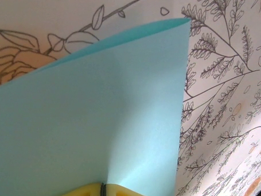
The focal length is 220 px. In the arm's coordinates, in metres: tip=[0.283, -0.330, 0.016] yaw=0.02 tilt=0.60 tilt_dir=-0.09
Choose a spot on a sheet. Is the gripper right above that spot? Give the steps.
Sheet: at (56, 130)
Where the gripper would land: (100, 192)
Offset right in the image ≈ -0.017 m
Offset up in the image ≈ 0.039 m
Image right, in the arm's axes = (cos(yaw), sin(yaw)) = (cos(0.02), sin(0.02)) = (1.000, 0.020)
Image up, in the arm's axes = (-sin(yaw), cos(yaw)) = (-0.020, 1.000)
Move = offset right * image right + offset up * image up = -0.017 * (1.000, 0.020) + 0.039 * (-0.020, 1.000) = (-0.018, 0.039) m
New position = tip + move = (0.283, -0.330) + (-0.018, 0.039) = (0.265, -0.291) m
Length of the move = sqrt((-0.018)^2 + 0.039^2) = 0.043 m
Lined up (within 0.02 m)? 0.043 >= 0.02, so no
